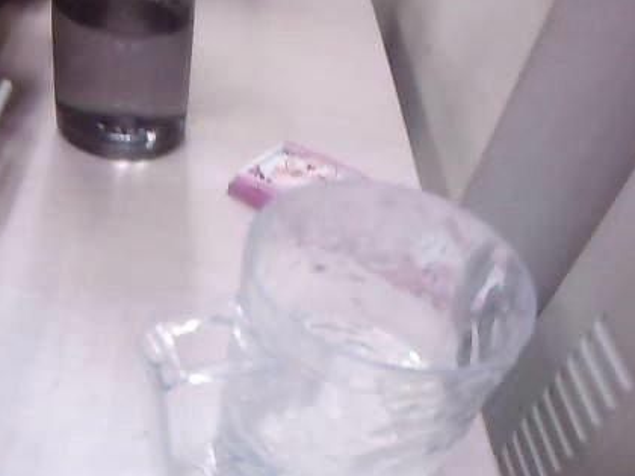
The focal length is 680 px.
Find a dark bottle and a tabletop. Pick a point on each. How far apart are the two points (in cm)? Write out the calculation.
Dark bottle: at (123, 61), depth: about 33.3 cm
Tabletop: at (18, 425), depth: about 24.4 cm
Offset across the image: about 16.6 cm
Depth offset = 33.3 - 24.4 = 8.9 cm
Straight-line distance = sqrt(offset across the image^2 + depth offset^2) = sqrt(16.6^2 + 8.9^2) = 18.8 cm
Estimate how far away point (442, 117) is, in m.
0.468
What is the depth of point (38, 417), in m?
0.248
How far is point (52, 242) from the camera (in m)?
0.313
